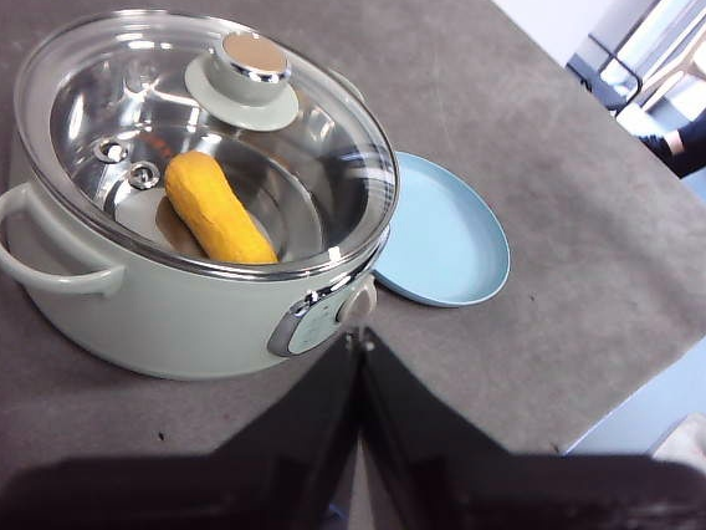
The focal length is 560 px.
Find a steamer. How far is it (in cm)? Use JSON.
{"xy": [175, 307], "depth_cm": 30.8}
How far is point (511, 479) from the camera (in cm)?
5.4
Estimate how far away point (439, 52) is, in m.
0.89
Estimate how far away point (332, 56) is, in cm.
75.2
